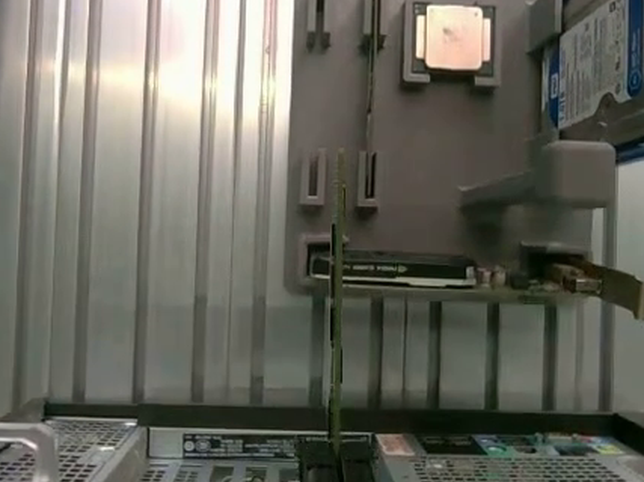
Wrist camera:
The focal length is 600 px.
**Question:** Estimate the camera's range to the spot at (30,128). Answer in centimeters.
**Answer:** 39.4 centimeters.

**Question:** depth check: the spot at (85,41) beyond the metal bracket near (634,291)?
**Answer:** Yes.

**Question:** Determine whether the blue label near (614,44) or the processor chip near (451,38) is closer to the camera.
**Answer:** The blue label.

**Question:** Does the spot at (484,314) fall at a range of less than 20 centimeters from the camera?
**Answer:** No.

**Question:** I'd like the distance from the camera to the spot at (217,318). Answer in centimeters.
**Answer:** 39.8 centimeters.

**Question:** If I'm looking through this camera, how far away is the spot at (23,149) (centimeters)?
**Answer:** 39.3 centimeters.

